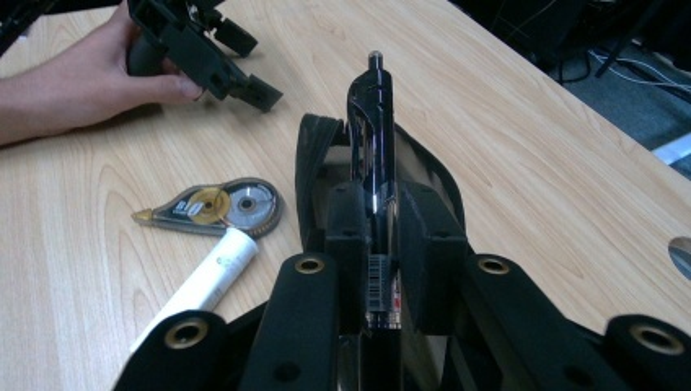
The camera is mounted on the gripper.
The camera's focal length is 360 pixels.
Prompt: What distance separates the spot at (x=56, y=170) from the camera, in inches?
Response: 11.0

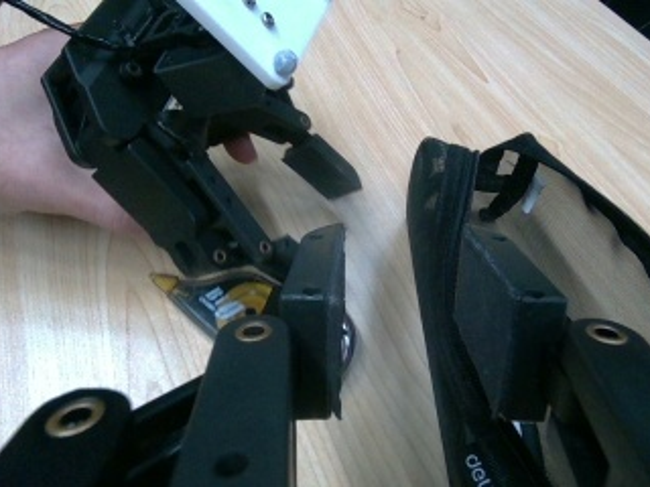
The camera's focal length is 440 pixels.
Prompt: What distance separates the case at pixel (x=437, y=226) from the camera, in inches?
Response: 6.5

